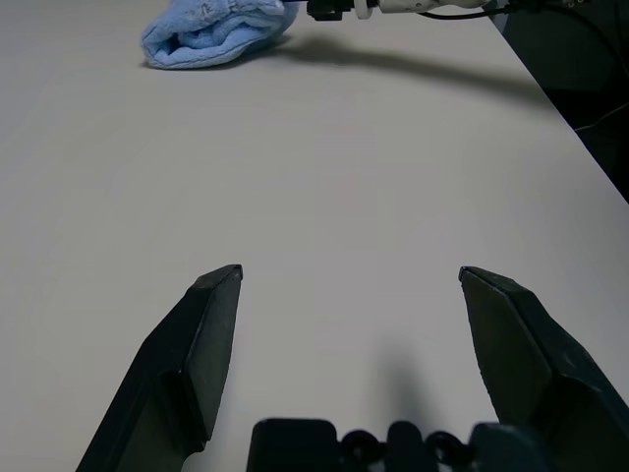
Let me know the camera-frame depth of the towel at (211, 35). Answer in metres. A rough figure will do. approx. 0.40 metres
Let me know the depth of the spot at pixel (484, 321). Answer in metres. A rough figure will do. approx. 0.10 metres
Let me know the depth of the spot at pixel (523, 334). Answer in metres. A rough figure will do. approx. 0.08 metres
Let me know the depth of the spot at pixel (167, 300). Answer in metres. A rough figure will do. approx. 0.20 metres
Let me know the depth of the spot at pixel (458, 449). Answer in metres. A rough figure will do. approx. 0.06 metres
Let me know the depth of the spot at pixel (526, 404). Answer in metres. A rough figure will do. approx. 0.08 metres
